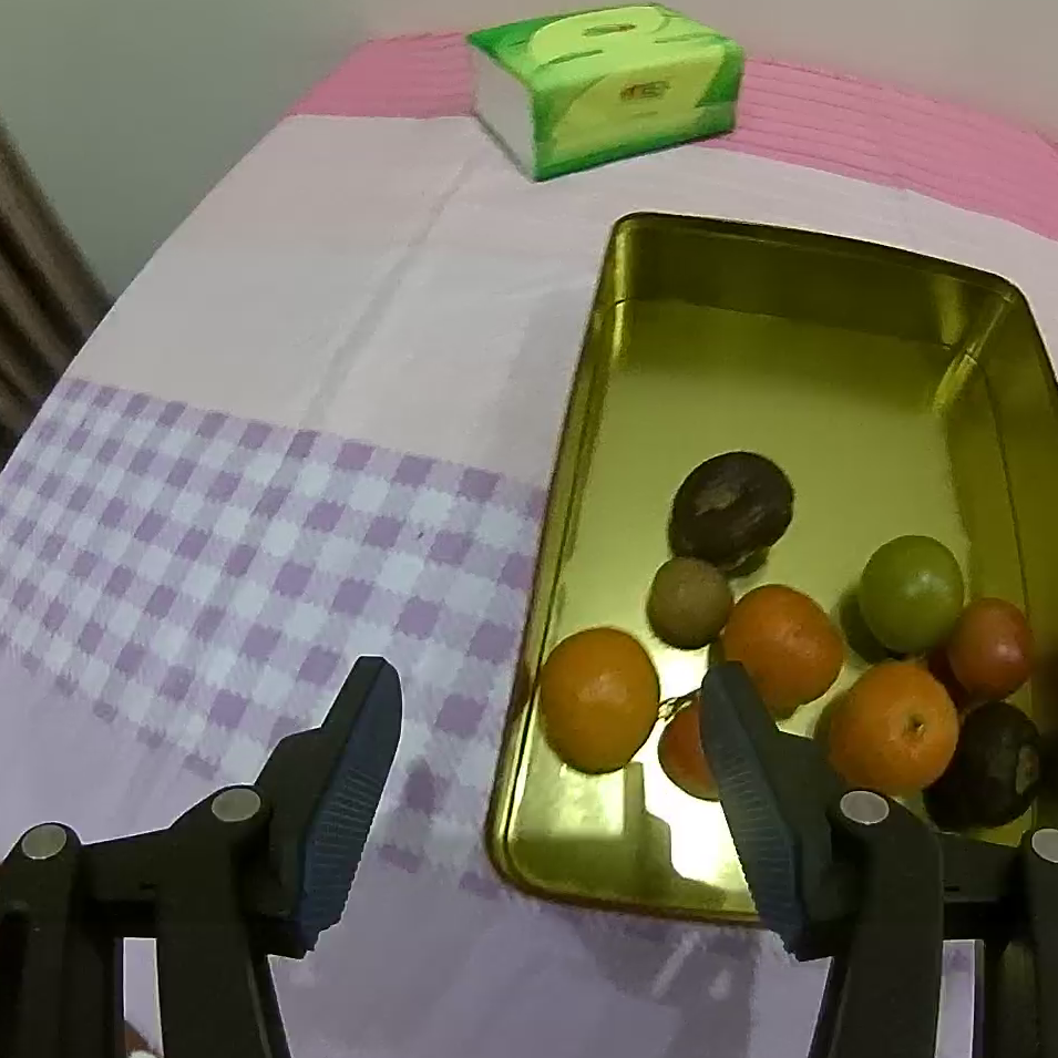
If a divider is placed between the green fruit at [908, 596] and the dark fruit at [737, 501], on which side of it in the image does the green fruit at [908, 596] end up, right or left?
right
From the camera's viewpoint, would 'go right of the dark fruit at [737, 501]' be a good hint for finding the green fruit at [908, 596]?
yes
